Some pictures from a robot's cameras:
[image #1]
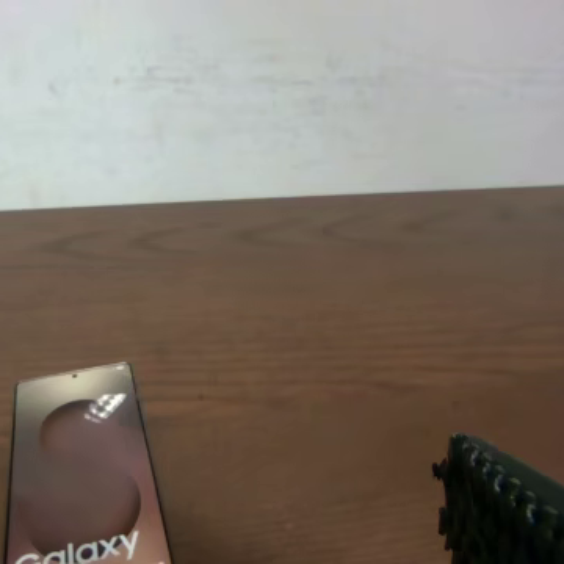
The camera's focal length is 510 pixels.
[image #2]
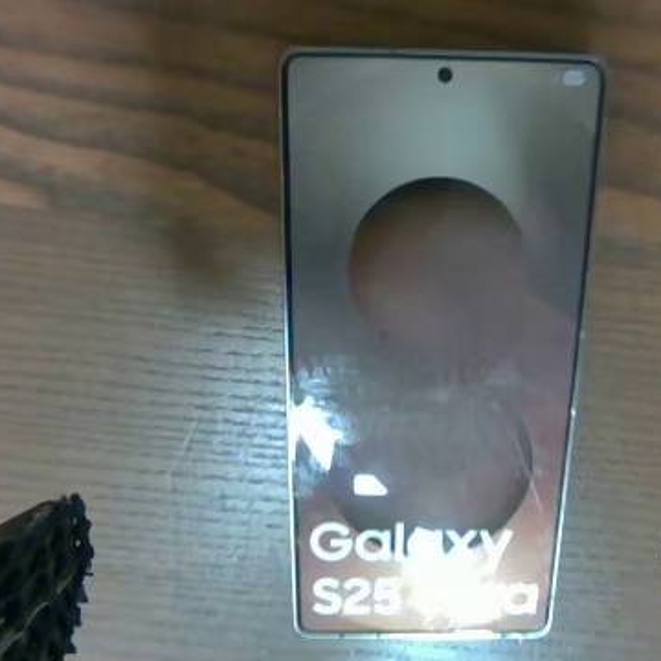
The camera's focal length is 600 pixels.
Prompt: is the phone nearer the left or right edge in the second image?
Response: right

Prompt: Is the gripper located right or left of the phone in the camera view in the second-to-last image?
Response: right

